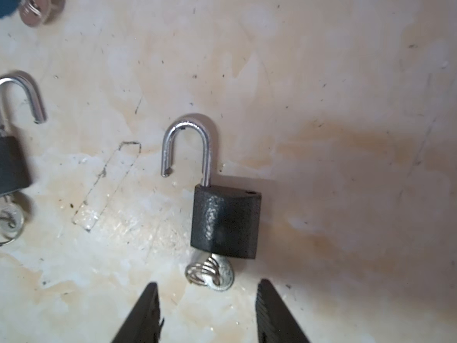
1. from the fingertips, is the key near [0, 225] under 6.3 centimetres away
No.
